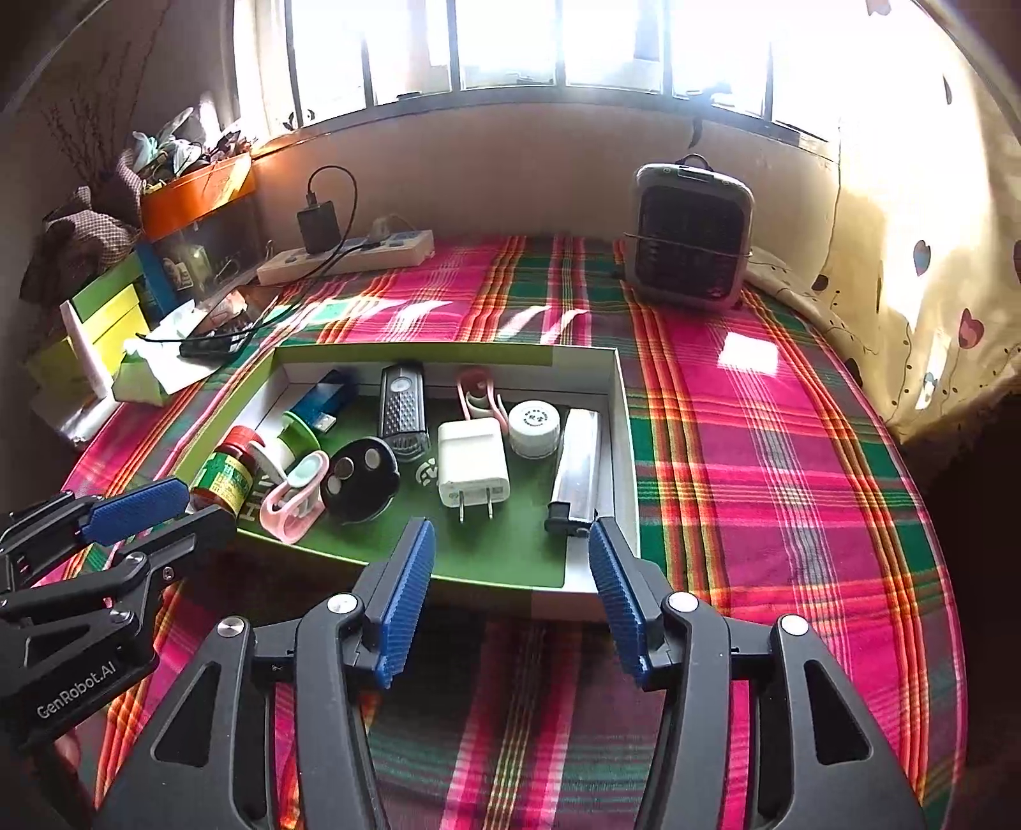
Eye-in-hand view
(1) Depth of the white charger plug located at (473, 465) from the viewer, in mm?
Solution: 183 mm, roughly.
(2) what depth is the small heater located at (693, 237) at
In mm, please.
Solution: I'd say 287 mm.
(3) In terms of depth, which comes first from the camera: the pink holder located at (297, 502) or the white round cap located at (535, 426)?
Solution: The pink holder is nearer the lens.
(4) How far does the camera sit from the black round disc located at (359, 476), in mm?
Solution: It's 181 mm away.
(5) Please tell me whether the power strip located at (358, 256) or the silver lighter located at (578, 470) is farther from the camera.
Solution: I'd go with the power strip.
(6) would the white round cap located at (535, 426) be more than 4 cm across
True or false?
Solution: False.
